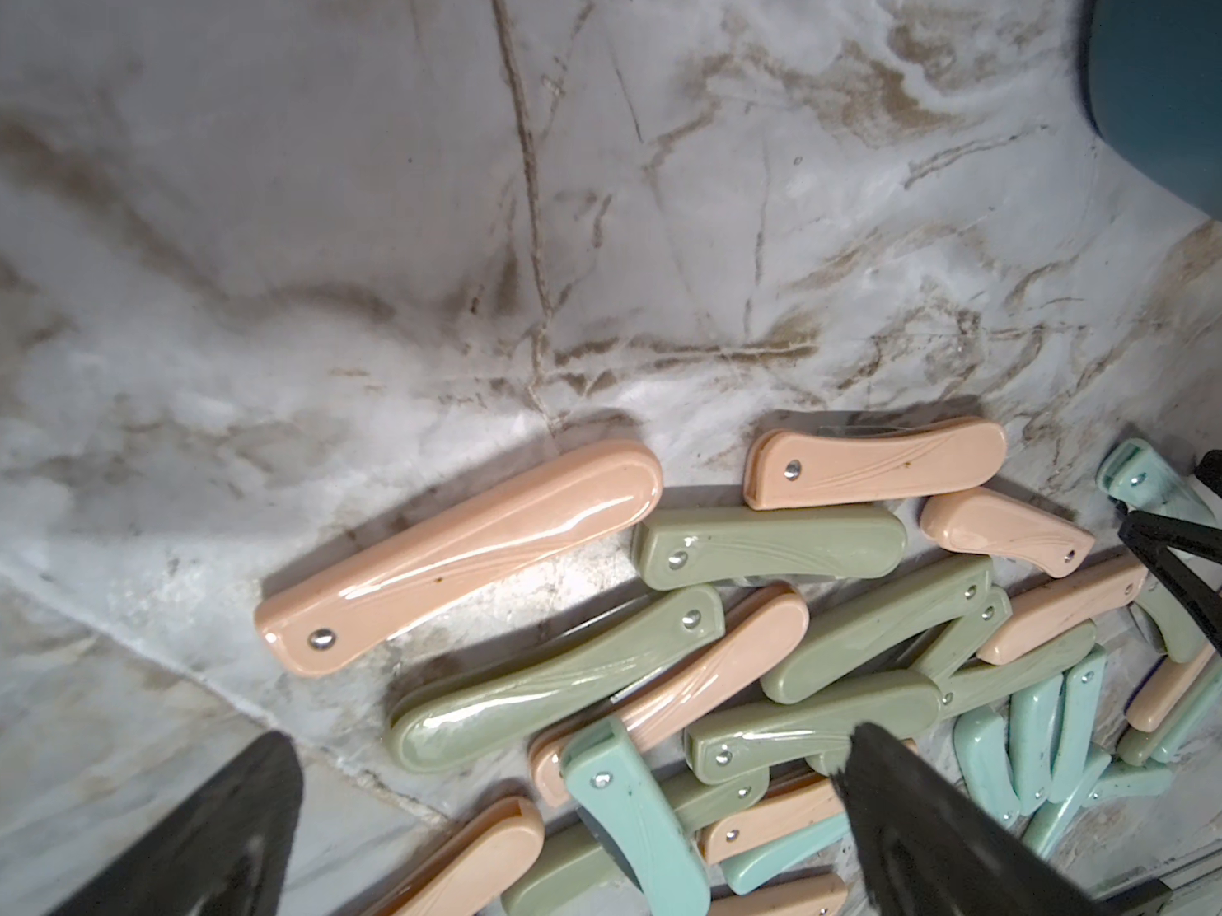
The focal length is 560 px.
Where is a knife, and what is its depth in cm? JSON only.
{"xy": [589, 492], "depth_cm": 13.5}
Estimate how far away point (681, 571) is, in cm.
15.5
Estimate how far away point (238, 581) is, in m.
0.124
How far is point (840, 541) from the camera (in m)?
0.171
